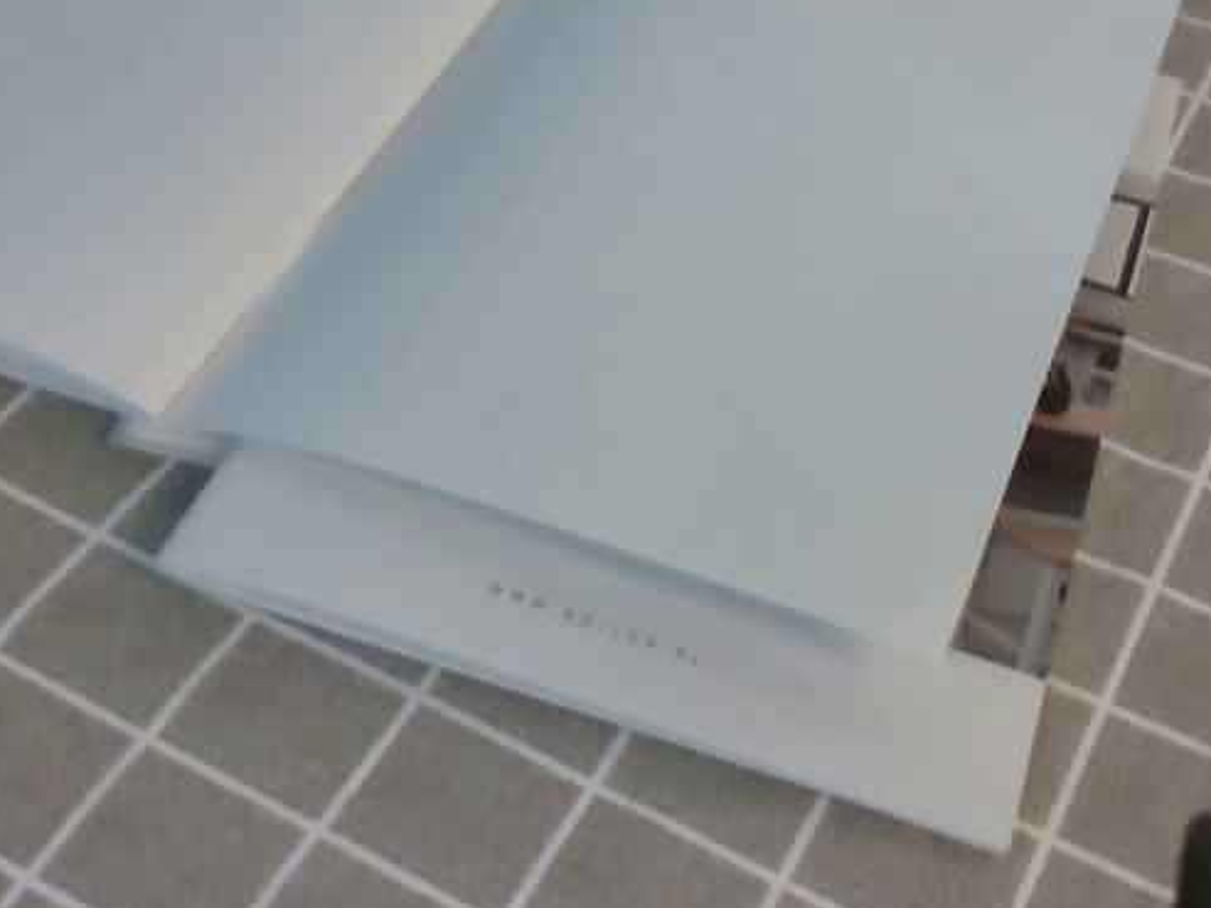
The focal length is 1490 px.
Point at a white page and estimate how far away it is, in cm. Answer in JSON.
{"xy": [419, 574], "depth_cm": 35.7}
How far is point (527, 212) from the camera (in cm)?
41.4
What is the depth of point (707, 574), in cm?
34.2
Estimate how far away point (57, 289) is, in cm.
40.2
